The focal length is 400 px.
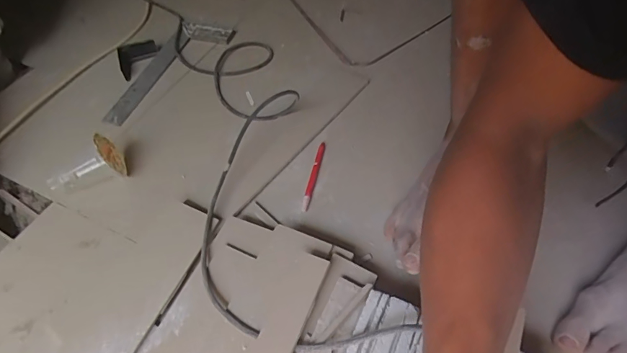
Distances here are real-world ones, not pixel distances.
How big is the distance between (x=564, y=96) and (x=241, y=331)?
0.369 meters

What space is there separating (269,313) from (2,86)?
709mm

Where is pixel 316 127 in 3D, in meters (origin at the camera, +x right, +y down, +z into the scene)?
(0.005, -0.081, 0.663)

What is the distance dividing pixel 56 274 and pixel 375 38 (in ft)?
2.422

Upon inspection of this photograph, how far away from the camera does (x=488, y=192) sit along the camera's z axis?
0.947 feet

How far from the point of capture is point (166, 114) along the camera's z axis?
2.389 feet

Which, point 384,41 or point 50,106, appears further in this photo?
point 384,41

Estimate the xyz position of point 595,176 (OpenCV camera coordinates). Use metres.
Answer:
(0.357, 0.000, 0.512)

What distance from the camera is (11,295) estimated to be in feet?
1.691

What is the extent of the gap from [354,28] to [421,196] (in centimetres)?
50.3

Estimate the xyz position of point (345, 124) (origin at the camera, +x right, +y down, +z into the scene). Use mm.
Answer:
(53, -86, 669)

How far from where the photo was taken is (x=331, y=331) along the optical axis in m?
0.425

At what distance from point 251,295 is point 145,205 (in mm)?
232

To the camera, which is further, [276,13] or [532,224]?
[276,13]

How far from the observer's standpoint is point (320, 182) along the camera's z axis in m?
0.596

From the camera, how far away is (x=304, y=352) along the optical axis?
0.413 meters

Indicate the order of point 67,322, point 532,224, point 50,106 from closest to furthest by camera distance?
point 532,224 → point 67,322 → point 50,106

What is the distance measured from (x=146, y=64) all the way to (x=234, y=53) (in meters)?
0.171

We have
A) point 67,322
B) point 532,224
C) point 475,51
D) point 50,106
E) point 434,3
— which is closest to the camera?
point 532,224

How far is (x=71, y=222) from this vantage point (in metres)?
0.580

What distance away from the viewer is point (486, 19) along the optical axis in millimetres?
388

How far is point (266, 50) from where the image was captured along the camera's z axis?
786 millimetres

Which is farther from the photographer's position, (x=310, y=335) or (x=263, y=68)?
(x=263, y=68)
